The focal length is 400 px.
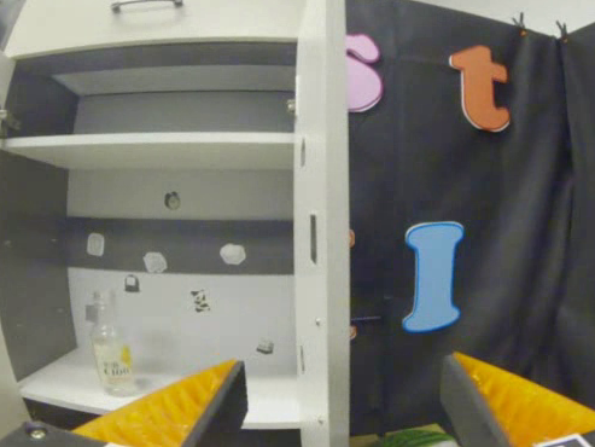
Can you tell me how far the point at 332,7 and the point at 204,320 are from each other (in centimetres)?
70.3

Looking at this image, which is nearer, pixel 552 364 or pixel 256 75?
pixel 256 75

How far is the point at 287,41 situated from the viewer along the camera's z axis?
501mm

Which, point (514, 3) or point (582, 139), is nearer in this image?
point (582, 139)

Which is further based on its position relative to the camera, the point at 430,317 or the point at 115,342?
the point at 430,317

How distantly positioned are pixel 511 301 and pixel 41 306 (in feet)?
3.599

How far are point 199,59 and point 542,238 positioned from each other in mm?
979

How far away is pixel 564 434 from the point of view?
73 millimetres

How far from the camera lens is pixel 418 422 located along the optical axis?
90.2 centimetres

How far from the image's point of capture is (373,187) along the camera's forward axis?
2.847ft

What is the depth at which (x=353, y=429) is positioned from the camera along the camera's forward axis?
0.900 metres

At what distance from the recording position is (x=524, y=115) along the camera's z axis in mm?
921

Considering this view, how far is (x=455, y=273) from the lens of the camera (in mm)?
901

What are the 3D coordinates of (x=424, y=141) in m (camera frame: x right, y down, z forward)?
(0.308, -0.225, 0.884)

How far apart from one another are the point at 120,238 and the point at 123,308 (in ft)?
0.553

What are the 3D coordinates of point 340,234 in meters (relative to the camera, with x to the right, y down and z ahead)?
(0.027, 0.008, 0.236)

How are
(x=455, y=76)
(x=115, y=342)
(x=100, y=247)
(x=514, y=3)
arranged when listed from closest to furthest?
1. (x=115, y=342)
2. (x=100, y=247)
3. (x=455, y=76)
4. (x=514, y=3)

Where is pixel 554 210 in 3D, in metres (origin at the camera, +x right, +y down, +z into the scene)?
(0.725, -0.030, 0.917)

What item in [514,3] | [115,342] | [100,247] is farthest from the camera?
[514,3]

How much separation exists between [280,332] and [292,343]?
1.53 inches

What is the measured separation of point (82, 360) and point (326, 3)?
0.810m

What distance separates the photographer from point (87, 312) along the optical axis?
2.407 ft

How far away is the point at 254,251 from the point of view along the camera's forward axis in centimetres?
77.2
